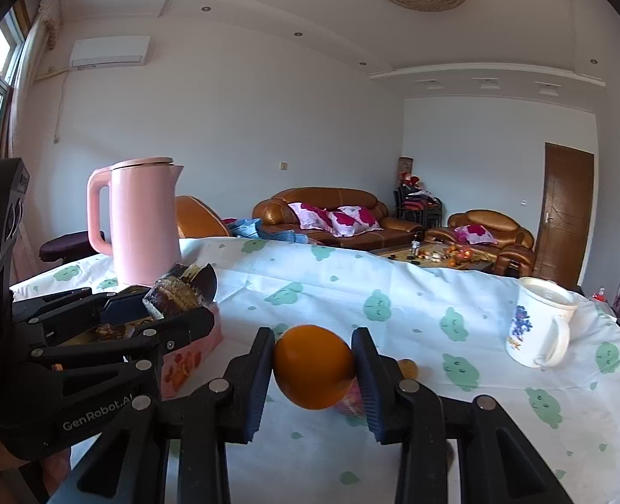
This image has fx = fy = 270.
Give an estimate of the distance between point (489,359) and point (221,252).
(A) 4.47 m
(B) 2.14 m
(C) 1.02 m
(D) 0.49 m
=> (D) 0.49 m
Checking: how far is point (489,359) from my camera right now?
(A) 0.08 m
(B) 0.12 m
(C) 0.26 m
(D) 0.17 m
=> (C) 0.26 m
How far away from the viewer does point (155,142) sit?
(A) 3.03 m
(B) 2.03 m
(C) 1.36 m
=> (B) 2.03 m
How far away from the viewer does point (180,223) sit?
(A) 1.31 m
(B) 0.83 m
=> (A) 1.31 m
